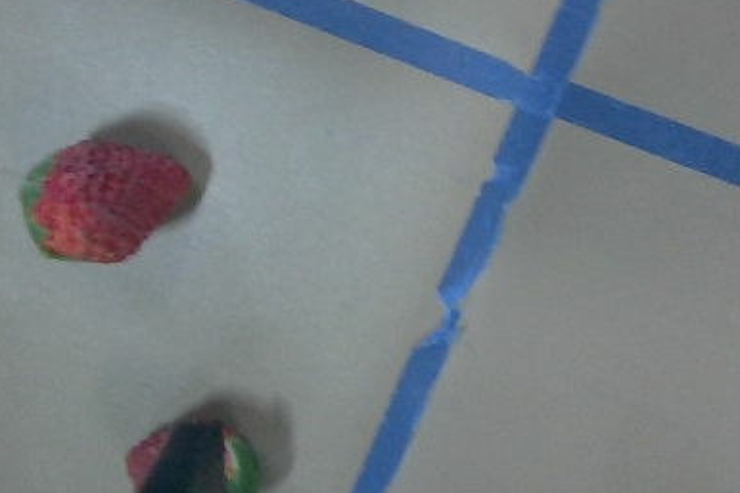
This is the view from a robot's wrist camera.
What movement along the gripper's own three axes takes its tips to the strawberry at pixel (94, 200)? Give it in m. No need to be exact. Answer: 0.09 meters to the left, 0.03 meters up, 0.05 meters forward
